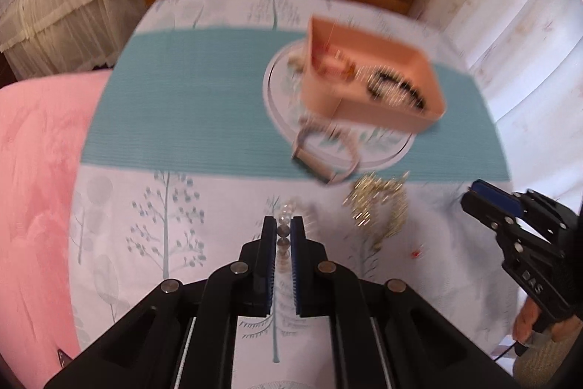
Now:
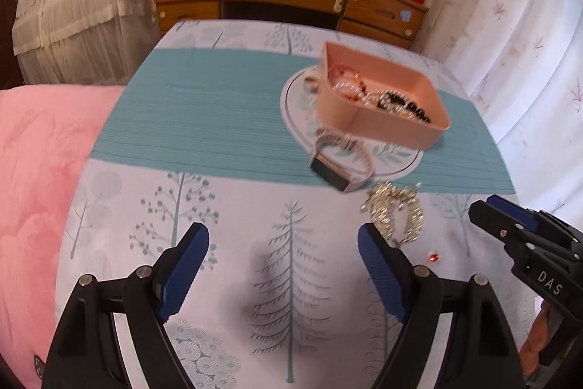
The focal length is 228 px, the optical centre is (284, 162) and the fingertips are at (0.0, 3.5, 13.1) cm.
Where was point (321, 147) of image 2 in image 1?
[304, 137]
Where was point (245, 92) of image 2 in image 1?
[226, 77]
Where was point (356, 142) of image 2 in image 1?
[341, 132]
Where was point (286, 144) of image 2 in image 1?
[268, 134]
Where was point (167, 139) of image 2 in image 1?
[151, 137]
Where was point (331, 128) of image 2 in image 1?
[315, 116]
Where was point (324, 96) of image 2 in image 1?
[309, 79]
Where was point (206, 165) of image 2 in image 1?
[190, 163]
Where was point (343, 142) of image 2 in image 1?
[327, 132]
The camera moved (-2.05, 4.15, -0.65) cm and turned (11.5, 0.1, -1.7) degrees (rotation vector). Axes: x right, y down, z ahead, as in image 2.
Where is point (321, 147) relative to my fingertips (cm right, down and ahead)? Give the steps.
In image 1: (304, 137)
Lens distortion: small
Corrected for the turn = (304, 137) rotated by (-11.5, -0.1, 1.7) degrees = (304, 184)
Disparity in y = 184 - 147 = 37 px
Pixels from centre = 184 - 162 = 22 px
Depth = (focal length × move down - pixels from centre × move ahead) / disparity = (228 × 4.15 - 22 × (-0.65)) / 37 = (946.2 - (-14.3)) / 37 = 960.5 / 37 = 26.0 cm
Right of the camera = (x - centre x) × depth / focal length = (321 - 284) × 26.0 / 228 = 4.2 cm
Down from the camera = (y - centre y) × depth / focal length = (147 - 162) × 26.0 / 228 = -1.7 cm
Offset = (right, down, depth) - fingertips = (4.2, -1.7, 26.0) - (0.0, 3.5, 13.1) = (4.2, -5.2, 12.9) cm
Between the fingers? no
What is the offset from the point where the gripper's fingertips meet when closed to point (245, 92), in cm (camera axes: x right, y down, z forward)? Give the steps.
In image 1: (226, 77)
Lens distortion: too large to triangulate
Estimated depth ≈ 30.5 cm
Right of the camera ≈ -5.4 cm
Down from the camera ≈ -9.8 cm
Offset = (right, down, depth) - fingertips = (-5.4, -9.8, 30.5) - (0.0, 3.5, 13.1) = (-5.4, -13.3, 17.4) cm
Between the fingers? no
